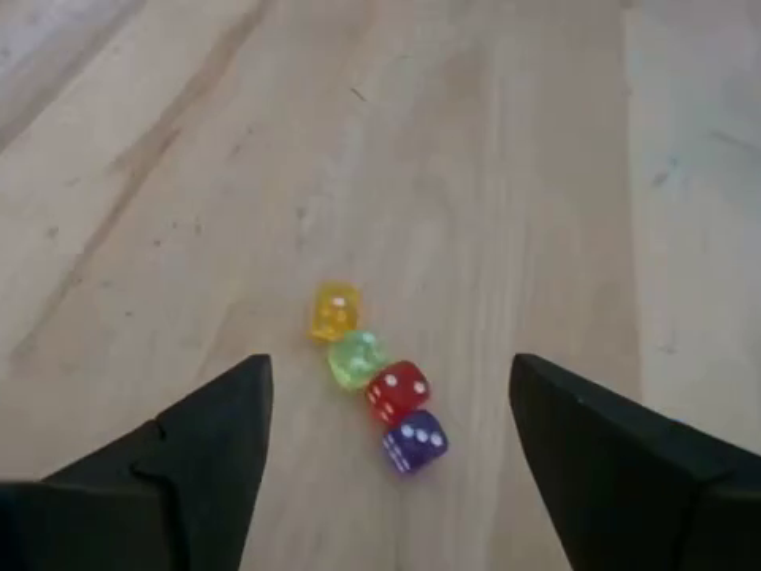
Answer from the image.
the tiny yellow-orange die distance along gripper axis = 5 centimeters
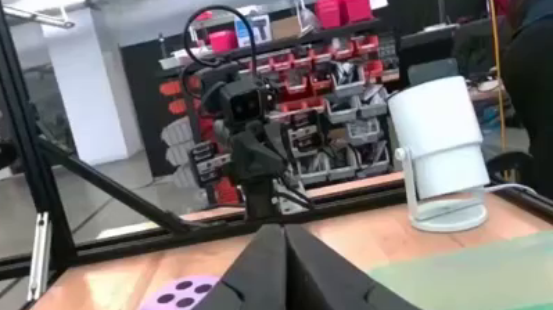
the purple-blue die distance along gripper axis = 25 centimeters
